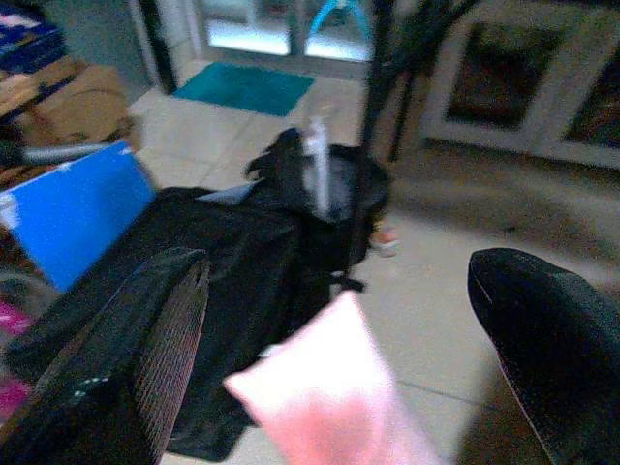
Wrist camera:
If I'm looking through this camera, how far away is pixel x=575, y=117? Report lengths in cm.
116.5 cm
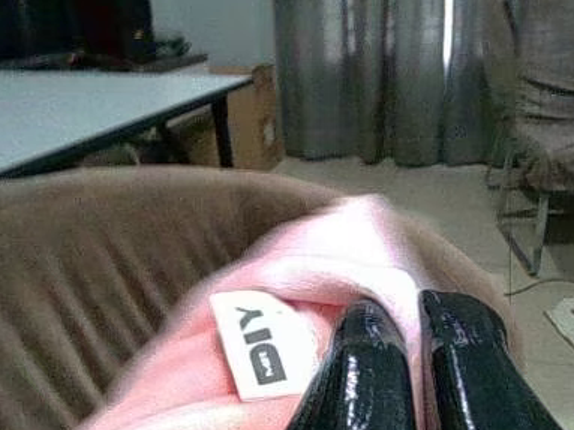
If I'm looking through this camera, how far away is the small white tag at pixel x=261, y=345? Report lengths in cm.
12.7 cm
